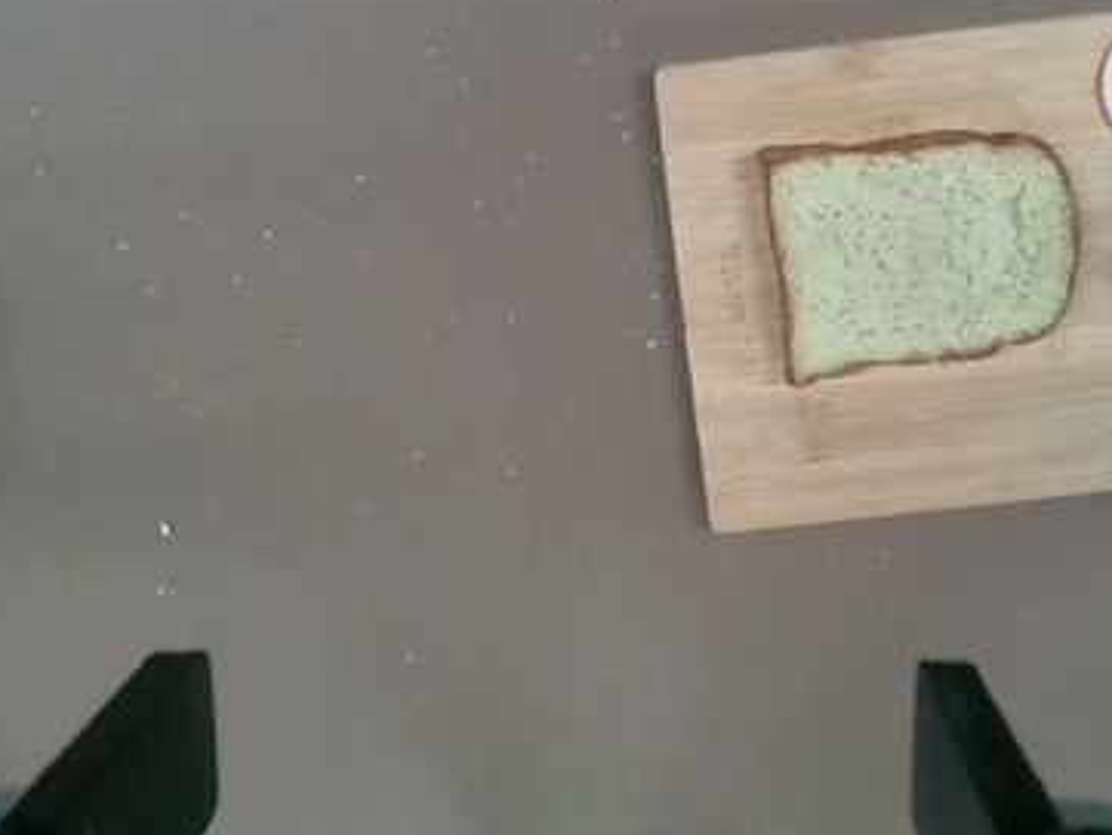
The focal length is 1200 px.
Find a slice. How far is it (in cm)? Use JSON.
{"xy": [925, 248], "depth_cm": 55.4}
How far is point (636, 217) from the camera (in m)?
0.586
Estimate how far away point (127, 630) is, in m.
0.646
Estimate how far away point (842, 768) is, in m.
0.660
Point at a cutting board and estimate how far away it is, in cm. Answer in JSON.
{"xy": [1073, 411], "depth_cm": 59.1}
